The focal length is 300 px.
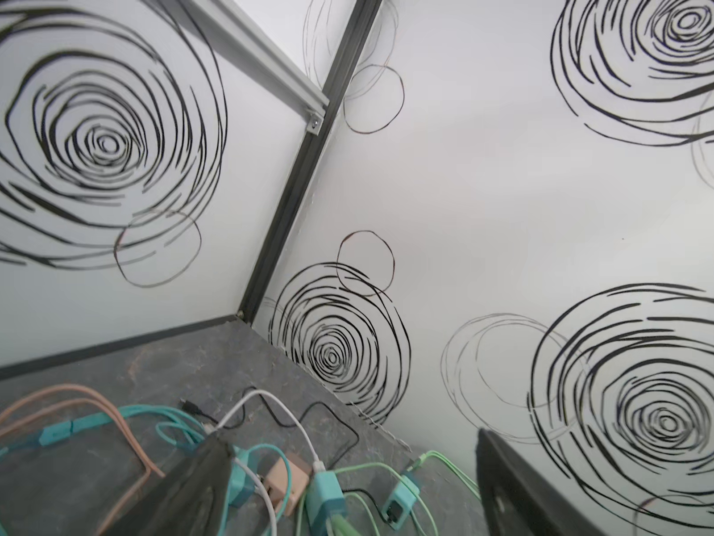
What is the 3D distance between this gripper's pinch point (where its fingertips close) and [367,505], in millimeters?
352

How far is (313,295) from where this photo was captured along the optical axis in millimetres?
613

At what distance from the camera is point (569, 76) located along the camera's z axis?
0.434 m

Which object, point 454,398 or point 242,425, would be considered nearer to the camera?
point 242,425

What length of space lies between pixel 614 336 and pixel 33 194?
0.715 m

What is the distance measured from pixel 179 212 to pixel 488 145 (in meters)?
0.481

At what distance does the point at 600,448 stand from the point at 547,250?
27.6cm

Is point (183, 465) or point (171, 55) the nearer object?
point (183, 465)

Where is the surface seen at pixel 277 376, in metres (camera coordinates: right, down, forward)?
(-0.133, 0.170, 0.497)

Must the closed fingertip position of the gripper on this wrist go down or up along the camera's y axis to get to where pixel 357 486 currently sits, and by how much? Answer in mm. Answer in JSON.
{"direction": "down", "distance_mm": 212}

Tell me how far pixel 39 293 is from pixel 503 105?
653 mm

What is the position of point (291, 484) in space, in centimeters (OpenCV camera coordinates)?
(-7.0, 21.6, 31.5)

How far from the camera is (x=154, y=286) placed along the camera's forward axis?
0.450 m

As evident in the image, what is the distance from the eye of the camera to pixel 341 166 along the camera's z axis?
0.582m

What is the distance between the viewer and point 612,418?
0.426 m

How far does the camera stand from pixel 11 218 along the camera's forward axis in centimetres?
29.0

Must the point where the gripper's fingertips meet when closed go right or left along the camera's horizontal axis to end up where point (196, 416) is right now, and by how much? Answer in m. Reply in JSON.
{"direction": "left", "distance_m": 0.196}

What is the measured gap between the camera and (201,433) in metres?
0.346

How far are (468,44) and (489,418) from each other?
0.564 m

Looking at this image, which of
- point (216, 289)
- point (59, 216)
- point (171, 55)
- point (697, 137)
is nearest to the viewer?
point (59, 216)

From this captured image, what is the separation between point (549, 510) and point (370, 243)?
51.0 centimetres

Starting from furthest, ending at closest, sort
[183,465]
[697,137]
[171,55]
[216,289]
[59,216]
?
[216,289]
[697,137]
[171,55]
[59,216]
[183,465]

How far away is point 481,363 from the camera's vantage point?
491 millimetres

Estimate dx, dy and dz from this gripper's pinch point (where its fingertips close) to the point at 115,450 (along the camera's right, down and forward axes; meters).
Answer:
(-0.237, 0.116, 0.196)

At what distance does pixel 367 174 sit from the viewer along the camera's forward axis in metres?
0.562

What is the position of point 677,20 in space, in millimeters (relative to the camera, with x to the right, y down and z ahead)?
(406, -293, 389)

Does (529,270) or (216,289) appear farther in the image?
(216,289)
